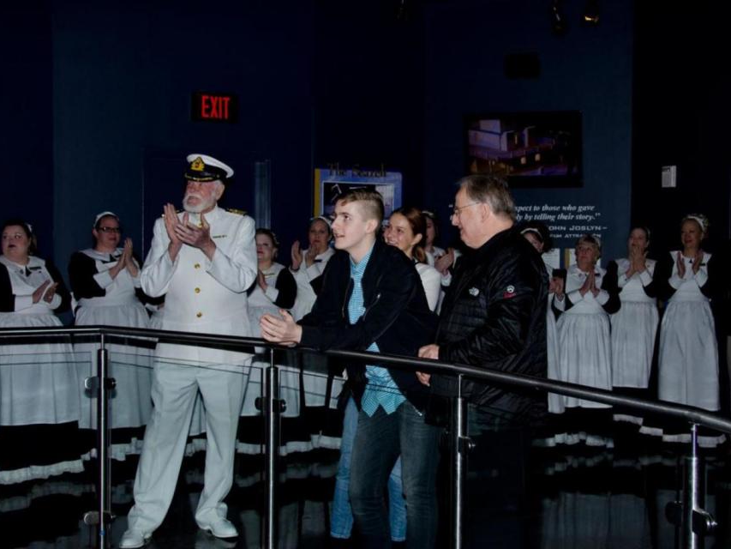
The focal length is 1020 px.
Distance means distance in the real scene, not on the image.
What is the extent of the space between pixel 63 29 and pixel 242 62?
1537mm

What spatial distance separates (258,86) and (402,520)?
5541 mm

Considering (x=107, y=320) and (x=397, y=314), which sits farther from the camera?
(x=107, y=320)

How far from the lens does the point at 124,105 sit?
331 inches

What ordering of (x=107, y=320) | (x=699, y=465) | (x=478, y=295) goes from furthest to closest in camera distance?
1. (x=107, y=320)
2. (x=478, y=295)
3. (x=699, y=465)

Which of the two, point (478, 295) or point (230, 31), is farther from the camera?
point (230, 31)

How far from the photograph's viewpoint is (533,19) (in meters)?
9.96

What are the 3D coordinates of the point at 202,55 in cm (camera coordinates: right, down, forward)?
(-139, -187, 871)

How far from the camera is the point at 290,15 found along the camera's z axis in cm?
906

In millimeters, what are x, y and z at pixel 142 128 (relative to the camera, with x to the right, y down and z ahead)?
(-1853, -1216, 8480)

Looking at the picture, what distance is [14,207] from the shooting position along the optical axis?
7855mm

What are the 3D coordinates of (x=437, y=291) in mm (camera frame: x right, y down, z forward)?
(345, 80, 4871)

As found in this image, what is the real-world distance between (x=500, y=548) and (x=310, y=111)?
6418mm

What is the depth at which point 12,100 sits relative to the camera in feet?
25.8

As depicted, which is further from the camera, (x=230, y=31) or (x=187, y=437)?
(x=230, y=31)

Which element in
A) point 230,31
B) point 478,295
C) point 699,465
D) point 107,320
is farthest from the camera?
point 230,31

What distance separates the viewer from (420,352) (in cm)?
367

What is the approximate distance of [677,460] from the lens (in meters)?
2.84

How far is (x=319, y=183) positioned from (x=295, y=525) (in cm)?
510

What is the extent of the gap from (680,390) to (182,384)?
15.5 feet

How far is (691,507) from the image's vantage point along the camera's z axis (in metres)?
2.74

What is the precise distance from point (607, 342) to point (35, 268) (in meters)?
4.46

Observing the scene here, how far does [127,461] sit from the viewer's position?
187 inches
